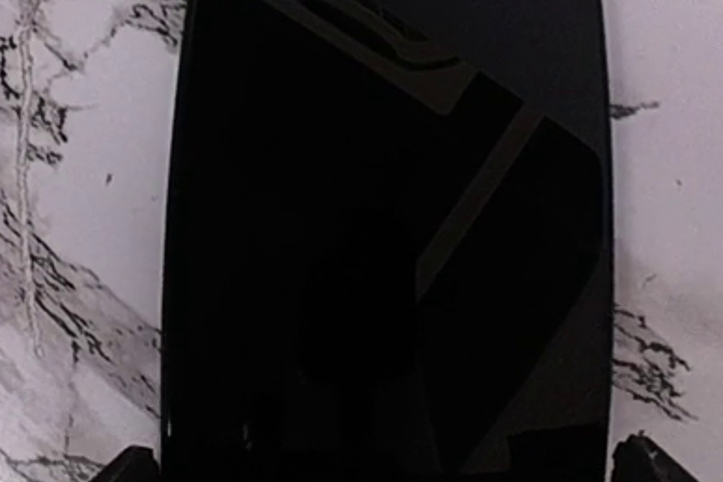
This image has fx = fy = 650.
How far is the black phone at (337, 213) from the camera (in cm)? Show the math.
Real size ≈ 7.2 cm
Endpoints: (168, 211), (611, 217)
Apparent size = √((611 - 168)² + (217 - 211)²) = 443 px
Distance = focal length × real size / apparent size = 650 × 7.2 / 443 = 10.6 cm
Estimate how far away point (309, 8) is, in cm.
10.5
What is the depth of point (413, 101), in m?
0.102
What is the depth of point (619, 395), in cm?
10.3
